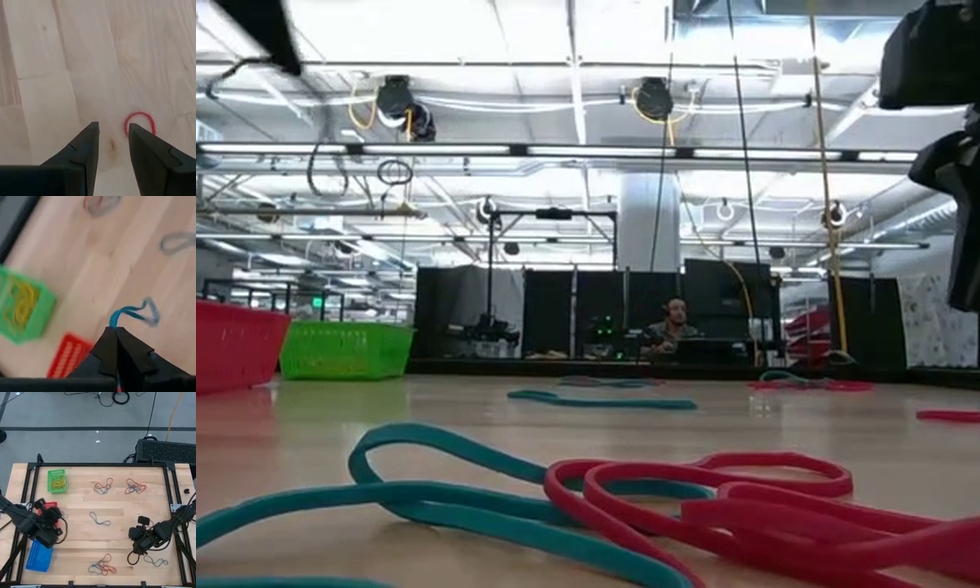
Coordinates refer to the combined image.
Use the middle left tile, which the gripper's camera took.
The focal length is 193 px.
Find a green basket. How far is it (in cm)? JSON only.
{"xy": [14, 303], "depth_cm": 42.2}
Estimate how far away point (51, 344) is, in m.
0.36
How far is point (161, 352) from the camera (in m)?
0.29
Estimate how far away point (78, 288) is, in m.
0.37
